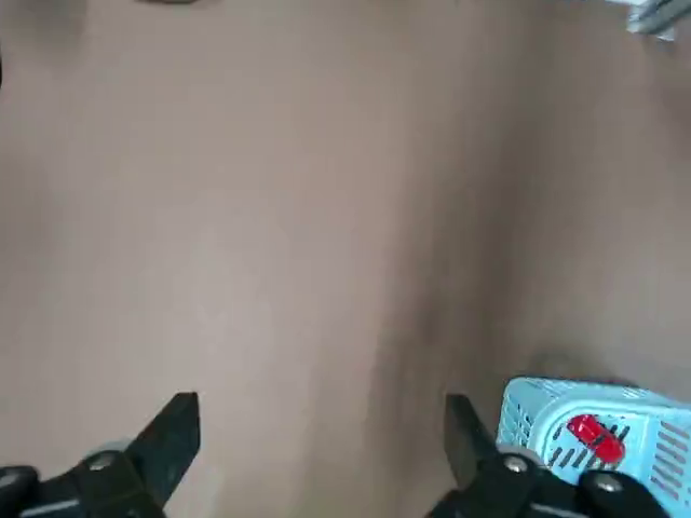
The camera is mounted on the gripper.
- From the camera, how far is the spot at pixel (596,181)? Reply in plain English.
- The spot at pixel (596,181) sits 66.1 centimetres from the camera.
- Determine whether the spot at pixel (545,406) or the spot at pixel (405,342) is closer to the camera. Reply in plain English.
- Weighing the spot at pixel (545,406) against the spot at pixel (405,342) for camera distance, the nearer is the spot at pixel (545,406).
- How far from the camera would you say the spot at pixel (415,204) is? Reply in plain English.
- The depth of the spot at pixel (415,204) is 65.3 centimetres.
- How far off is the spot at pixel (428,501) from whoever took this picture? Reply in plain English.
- Looking through the camera, the spot at pixel (428,501) is about 69.6 centimetres away.
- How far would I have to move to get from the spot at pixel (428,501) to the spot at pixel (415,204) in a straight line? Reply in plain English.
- The spot at pixel (428,501) and the spot at pixel (415,204) sit about 49.3 centimetres from each other.
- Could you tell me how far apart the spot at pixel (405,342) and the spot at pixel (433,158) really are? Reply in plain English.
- From the spot at pixel (405,342) to the spot at pixel (433,158) it is 29.4 centimetres.
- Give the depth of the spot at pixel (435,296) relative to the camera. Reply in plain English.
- In camera coordinates, the spot at pixel (435,296) has a depth of 66.7 centimetres.
